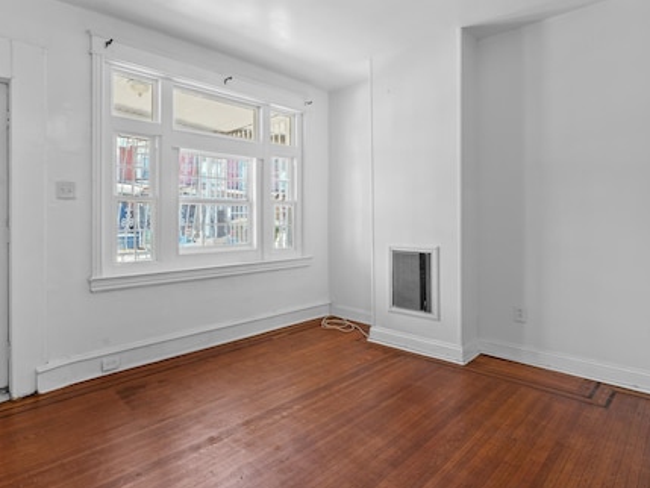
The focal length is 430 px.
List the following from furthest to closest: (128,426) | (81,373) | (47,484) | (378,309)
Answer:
(378,309) → (81,373) → (128,426) → (47,484)

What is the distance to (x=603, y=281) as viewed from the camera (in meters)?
3.51

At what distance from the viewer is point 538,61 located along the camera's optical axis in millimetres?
3634

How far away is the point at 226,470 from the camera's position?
210cm

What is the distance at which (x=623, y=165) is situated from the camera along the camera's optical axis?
337cm

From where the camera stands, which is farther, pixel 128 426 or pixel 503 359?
pixel 503 359

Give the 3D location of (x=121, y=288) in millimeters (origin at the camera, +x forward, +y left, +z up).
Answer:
(3185, 1597, -348)

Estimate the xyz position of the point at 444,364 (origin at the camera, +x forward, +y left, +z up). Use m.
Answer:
(3.76, -0.94, -0.97)

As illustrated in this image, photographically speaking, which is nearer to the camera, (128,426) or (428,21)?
(128,426)

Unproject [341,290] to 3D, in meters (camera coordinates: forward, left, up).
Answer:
(5.18, -0.16, -0.53)

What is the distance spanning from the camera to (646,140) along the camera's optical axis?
129 inches

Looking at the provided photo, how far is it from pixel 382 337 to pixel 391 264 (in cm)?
69

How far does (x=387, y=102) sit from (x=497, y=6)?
1181mm

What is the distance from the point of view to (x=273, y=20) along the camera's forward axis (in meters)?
3.18

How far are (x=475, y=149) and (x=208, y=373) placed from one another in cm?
294

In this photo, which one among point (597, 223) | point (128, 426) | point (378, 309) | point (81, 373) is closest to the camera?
point (128, 426)

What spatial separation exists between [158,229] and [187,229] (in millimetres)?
362

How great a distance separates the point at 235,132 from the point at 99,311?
6.97 ft

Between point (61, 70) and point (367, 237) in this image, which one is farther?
point (367, 237)

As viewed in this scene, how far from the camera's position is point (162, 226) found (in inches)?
137

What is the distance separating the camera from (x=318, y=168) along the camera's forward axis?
16.6ft

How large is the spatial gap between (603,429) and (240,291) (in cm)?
284

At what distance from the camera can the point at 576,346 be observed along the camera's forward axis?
3.64 meters
